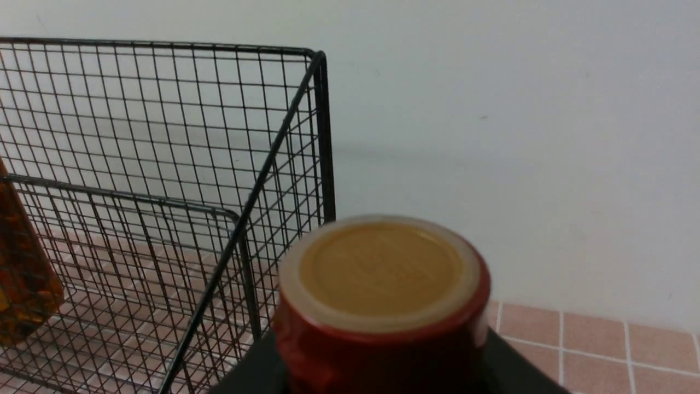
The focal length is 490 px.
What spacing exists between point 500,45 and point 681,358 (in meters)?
0.29

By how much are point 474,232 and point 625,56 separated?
6.91 inches

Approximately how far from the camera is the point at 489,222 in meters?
0.42

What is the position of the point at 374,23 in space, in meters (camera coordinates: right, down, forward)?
(0.010, -0.132, 0.360)

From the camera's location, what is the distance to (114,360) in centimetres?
40.1

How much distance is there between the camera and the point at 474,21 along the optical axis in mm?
340

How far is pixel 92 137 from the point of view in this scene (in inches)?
18.81

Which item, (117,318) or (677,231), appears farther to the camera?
(117,318)

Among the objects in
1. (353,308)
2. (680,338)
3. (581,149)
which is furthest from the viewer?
(680,338)

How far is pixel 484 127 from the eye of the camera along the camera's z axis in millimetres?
378

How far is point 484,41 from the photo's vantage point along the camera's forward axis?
346mm

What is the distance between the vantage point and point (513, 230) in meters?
0.42

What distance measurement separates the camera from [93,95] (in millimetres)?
453

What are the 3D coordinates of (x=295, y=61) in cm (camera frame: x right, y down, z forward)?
(-5.0, -11.1, 38.2)

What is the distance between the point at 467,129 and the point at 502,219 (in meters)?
0.09

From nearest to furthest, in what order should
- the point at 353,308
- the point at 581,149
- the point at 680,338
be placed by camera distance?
the point at 353,308
the point at 581,149
the point at 680,338

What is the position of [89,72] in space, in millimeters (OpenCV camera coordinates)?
(-241, -119, 443)

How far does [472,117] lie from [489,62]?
0.04 m

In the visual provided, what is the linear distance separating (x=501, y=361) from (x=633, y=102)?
12.63 inches

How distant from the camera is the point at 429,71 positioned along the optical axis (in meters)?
0.37

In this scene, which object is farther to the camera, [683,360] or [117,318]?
[117,318]

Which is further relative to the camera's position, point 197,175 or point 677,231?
point 197,175

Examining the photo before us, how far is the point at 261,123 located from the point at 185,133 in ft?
0.25
